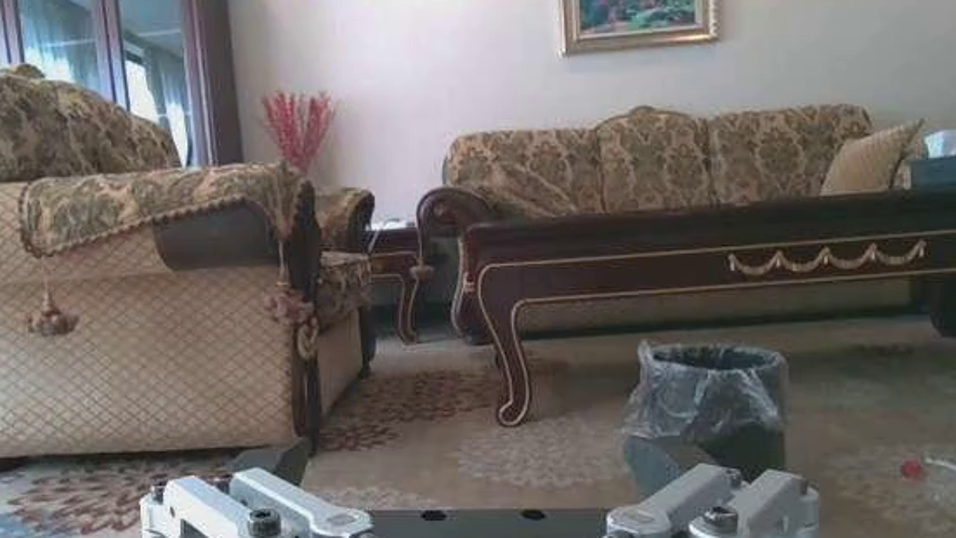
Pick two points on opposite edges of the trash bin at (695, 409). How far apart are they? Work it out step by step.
Actual size ≈ 23.2 cm
Edges: (628, 407), (785, 414)
Size in pixels = √((785 - 628)² + (414 - 407)²) = 157 px
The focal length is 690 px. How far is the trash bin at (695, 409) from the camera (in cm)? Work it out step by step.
Distance = focal length × actual size / size in pixels = 690 × 23.2 / 157 = 102.0 cm
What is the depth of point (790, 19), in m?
3.459
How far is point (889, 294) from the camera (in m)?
2.624
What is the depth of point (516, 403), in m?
1.687
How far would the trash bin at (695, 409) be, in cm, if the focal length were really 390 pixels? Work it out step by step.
Distance = focal length × actual size / size in pixels = 390 × 23.2 / 157 = 57.6 cm
